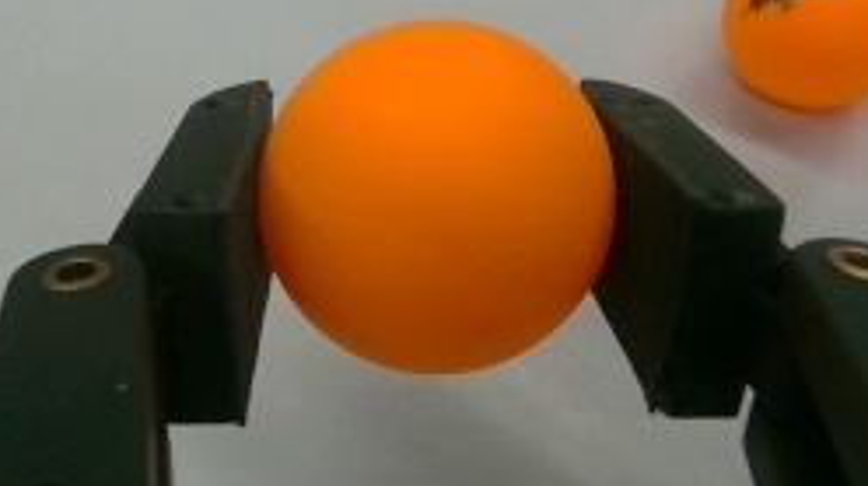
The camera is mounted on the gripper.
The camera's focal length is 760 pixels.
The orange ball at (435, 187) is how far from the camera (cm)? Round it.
Around 8 centimetres.

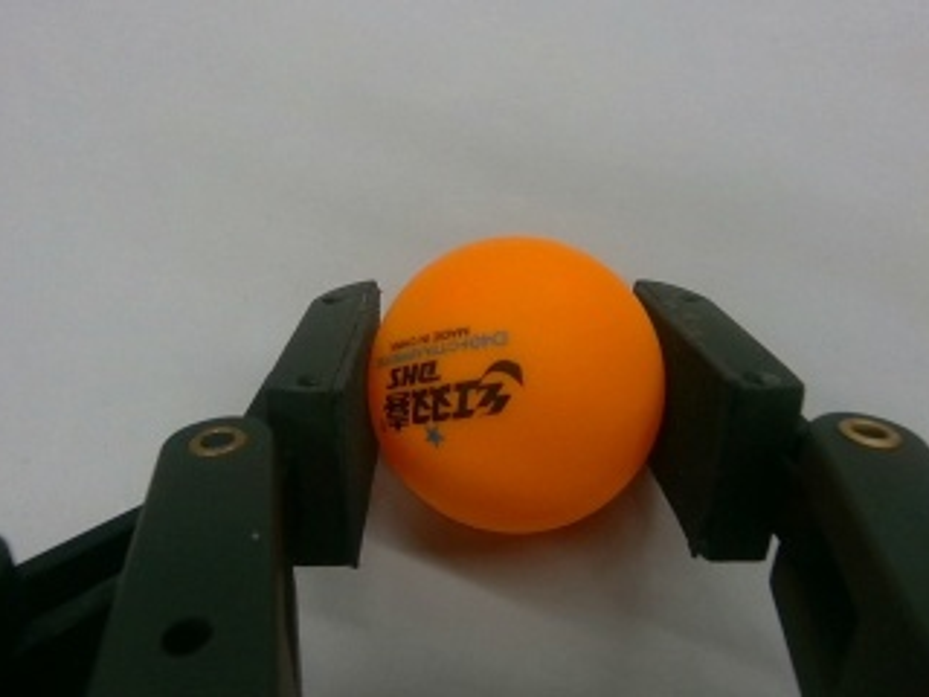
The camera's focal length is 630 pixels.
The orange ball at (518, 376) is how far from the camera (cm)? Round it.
Around 6 centimetres.

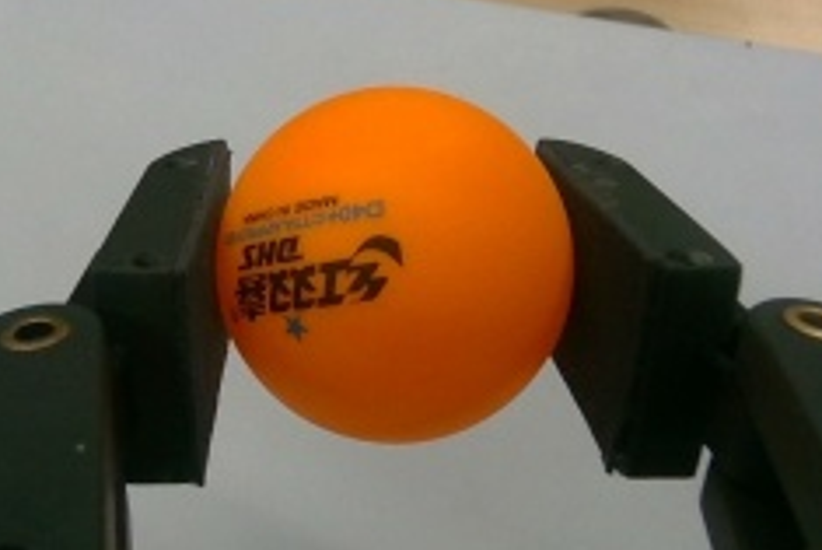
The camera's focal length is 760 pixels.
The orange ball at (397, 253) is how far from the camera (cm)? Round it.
Around 8 centimetres.

